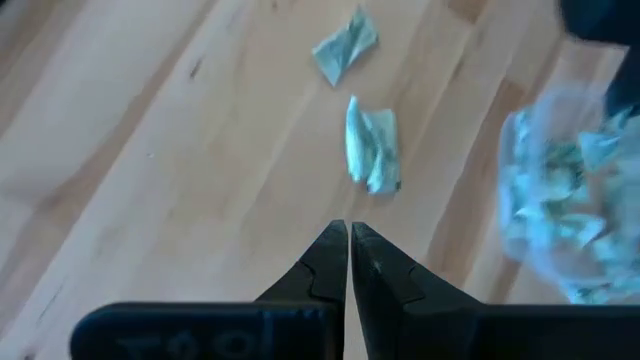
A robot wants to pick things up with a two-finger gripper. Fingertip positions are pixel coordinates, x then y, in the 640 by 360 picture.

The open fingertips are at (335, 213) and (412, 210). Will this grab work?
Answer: No

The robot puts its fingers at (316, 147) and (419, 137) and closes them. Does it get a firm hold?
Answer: Yes

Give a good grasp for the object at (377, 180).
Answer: [[332, 147], [409, 146]]

